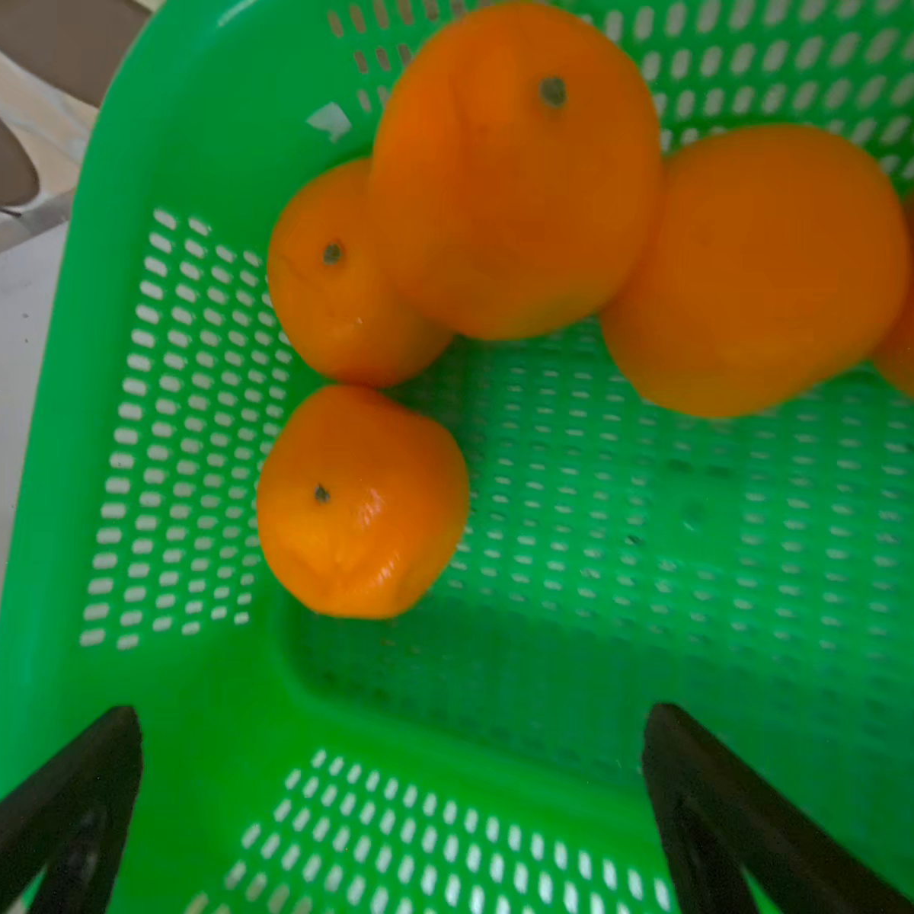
Where's the oranges at (x=515, y=174) relative to the claw, left or right?
A. left
B. right
-> B
In the photo, does the green basket at (x=750, y=554) appear to the left of the hand?
A. Yes
B. No
-> B
How far ahead of your fingertips is the green basket at (x=750, y=554), counting only the way the gripper faces?
A. 3 inches
B. 5 inches
-> A
How far from the camera would you say the oranges at (x=515, y=174) is?
A. 5 inches
B. 15 inches
C. 25 inches
D. 8 inches
-> A
For alignment with the oranges at (x=515, y=174), how much vertical motion in the tool frame does the gripper need?
A. 3 inches up
B. 3 inches down
-> A
